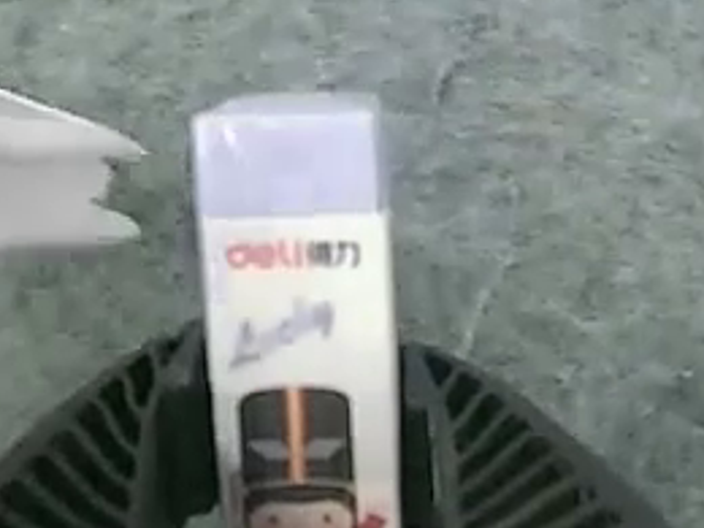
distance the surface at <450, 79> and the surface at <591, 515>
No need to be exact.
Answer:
About 19 cm.
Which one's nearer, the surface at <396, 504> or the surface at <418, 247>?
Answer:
The surface at <396, 504>.
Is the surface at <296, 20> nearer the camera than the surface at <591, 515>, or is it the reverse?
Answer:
The surface at <591, 515>.
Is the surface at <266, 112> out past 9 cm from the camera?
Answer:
Yes.
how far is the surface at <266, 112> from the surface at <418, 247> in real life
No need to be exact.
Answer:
About 14 cm.
